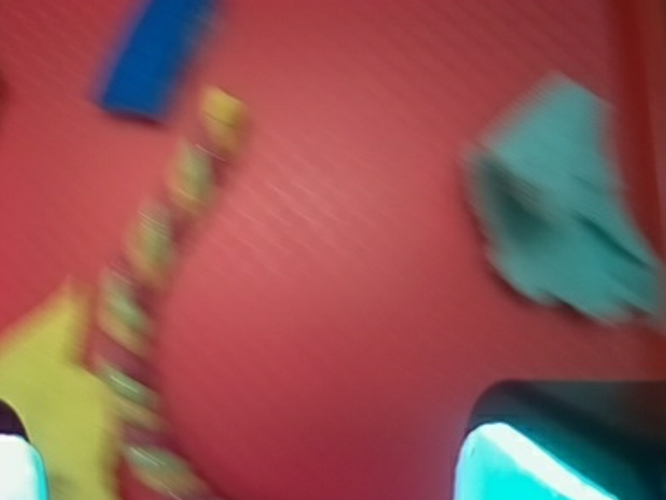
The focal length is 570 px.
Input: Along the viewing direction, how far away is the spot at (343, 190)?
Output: about 26.1 centimeters
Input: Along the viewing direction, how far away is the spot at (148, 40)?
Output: about 25.0 centimeters
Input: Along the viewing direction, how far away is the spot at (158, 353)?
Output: about 24.4 centimeters
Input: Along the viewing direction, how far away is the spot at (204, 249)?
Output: about 25.0 centimeters
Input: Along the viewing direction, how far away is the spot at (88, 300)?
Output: about 24.5 centimeters
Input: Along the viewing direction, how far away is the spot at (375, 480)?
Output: about 24.9 centimeters
